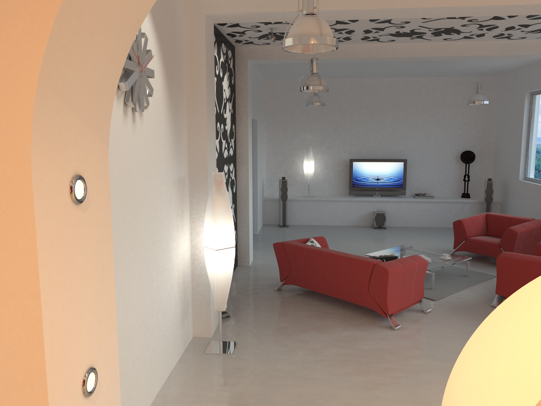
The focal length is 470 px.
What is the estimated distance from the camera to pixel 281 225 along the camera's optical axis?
1115 centimetres

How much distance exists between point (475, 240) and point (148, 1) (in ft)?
24.5

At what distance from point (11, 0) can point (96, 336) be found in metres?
1.15

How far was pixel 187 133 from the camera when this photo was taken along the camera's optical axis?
4.72 metres

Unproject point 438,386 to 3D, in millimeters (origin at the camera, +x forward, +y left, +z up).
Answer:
(4015, -1442, -1573)

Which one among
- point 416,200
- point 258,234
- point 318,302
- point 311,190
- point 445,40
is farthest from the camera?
point 311,190

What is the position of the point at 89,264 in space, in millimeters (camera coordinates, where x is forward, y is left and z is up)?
(1684, 651, -219)

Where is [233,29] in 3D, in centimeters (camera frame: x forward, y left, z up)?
(612, 49, 226)

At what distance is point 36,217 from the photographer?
136 centimetres

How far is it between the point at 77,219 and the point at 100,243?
0.65ft

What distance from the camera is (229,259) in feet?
15.0

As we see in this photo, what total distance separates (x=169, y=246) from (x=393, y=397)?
2286 millimetres

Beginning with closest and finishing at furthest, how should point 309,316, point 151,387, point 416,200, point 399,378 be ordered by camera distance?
point 151,387
point 399,378
point 309,316
point 416,200

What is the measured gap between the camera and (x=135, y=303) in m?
3.42

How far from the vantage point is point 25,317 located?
4.61 ft

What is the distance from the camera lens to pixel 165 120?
4.04m

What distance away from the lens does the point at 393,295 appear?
5.27 meters

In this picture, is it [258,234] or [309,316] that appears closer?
[309,316]

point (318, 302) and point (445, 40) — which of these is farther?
point (445, 40)

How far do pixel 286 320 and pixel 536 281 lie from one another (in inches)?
157

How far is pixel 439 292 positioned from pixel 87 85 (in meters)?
5.87

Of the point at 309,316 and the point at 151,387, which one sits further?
the point at 309,316

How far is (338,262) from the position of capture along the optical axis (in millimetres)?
5542
